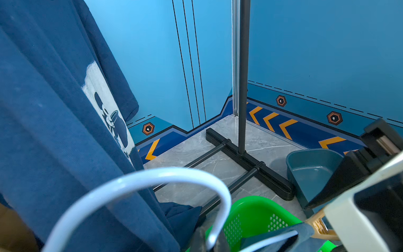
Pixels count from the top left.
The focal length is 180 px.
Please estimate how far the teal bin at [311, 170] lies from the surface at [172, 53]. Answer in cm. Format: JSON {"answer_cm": 58.0}
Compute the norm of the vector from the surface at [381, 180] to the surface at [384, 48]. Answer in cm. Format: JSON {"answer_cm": 55.7}
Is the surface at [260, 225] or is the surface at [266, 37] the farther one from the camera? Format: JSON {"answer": "surface at [266, 37]"}
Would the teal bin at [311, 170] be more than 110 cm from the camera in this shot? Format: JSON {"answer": false}
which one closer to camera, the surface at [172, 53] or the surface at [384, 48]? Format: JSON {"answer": "surface at [384, 48]"}
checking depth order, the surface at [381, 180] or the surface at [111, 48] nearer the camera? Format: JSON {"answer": "surface at [381, 180]"}
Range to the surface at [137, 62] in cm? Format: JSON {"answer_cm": 56.2}
